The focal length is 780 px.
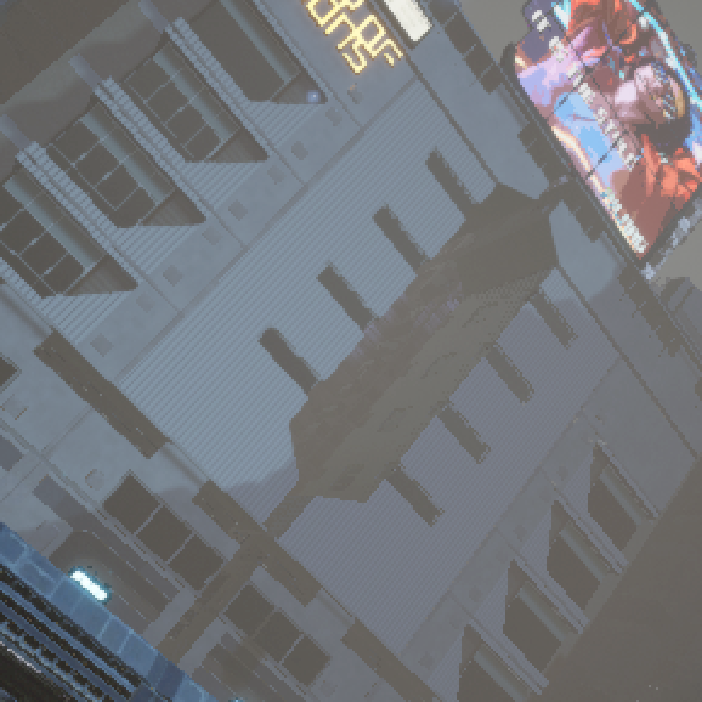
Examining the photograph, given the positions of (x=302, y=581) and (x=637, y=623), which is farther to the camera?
(x=637, y=623)

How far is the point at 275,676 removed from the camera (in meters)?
46.0

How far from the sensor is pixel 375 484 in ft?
171

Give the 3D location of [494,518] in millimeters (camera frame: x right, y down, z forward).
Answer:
(10376, 12395, 55367)

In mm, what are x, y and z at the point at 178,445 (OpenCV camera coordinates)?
(-10143, 5777, 45118)

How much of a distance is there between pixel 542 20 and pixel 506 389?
27.5 metres

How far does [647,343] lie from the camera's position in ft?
213

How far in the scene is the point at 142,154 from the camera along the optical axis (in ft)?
159

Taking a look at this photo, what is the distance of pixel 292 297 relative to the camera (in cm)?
5087

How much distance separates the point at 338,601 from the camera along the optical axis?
158ft

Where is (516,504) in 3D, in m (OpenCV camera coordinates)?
(12.14, 11.53, 56.46)

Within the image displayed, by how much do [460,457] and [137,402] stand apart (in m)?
22.8

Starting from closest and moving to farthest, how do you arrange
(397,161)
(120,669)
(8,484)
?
1. (120,669)
2. (8,484)
3. (397,161)

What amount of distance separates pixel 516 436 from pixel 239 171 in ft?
86.5

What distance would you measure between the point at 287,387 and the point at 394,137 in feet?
62.1

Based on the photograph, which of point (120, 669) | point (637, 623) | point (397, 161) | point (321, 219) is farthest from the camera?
point (637, 623)

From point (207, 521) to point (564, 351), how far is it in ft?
101

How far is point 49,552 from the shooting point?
4118 cm

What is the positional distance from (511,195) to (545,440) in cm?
1836

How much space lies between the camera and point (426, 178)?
57.1m

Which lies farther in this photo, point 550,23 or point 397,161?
point 550,23

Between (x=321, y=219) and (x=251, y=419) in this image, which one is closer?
(x=251, y=419)

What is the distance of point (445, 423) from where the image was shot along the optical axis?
181ft
